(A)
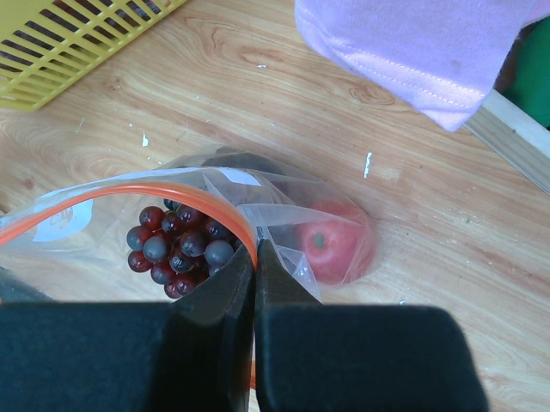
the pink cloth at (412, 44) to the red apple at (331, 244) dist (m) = 0.207
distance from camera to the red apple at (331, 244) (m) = 0.306
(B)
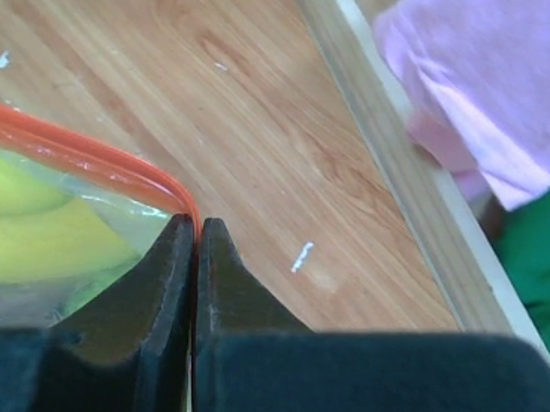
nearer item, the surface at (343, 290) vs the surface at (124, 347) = surface at (124, 347)
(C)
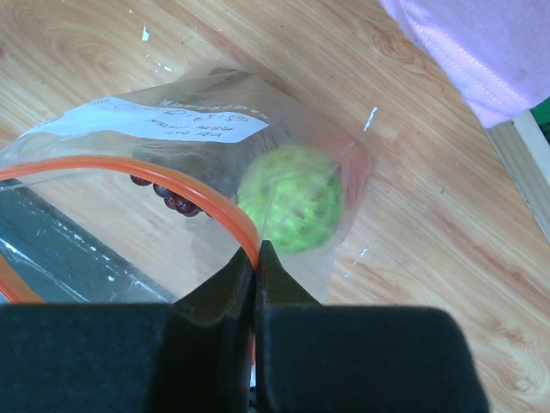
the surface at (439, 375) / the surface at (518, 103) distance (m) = 0.155
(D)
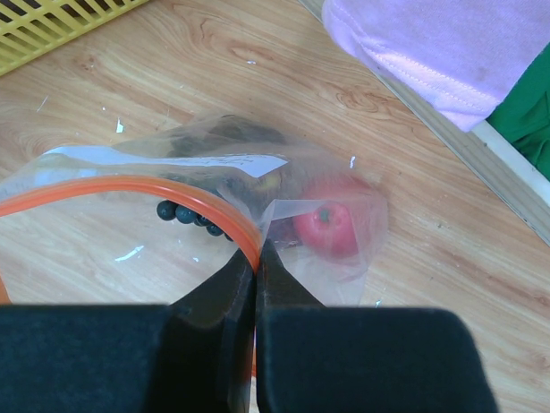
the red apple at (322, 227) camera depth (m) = 0.345
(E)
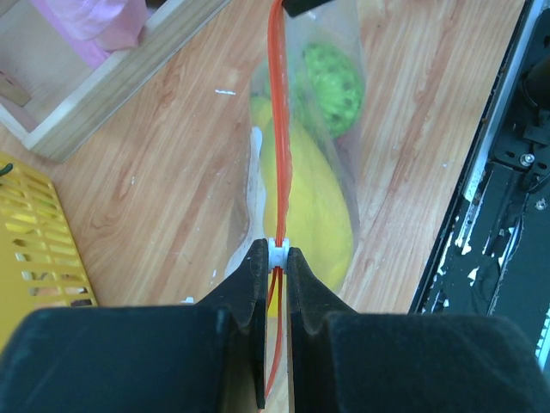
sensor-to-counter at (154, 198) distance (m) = 0.401
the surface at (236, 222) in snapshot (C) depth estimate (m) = 0.128
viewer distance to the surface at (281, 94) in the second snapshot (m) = 0.448
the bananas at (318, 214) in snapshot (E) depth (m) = 0.237
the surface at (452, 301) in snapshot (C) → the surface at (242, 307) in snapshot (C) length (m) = 0.367
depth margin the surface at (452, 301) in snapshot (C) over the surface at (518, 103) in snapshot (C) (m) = 0.228
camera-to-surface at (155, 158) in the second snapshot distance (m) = 0.403
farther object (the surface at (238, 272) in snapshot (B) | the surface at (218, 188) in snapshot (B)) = surface at (218, 188) in snapshot (B)
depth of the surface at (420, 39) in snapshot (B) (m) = 0.241
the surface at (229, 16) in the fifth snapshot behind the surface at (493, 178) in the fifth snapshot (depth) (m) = 0.060
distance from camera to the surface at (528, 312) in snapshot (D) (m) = 0.348
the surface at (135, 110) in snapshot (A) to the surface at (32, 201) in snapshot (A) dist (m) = 0.182
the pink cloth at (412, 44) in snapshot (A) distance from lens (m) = 0.123
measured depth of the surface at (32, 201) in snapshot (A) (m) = 0.422
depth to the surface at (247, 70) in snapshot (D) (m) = 0.374
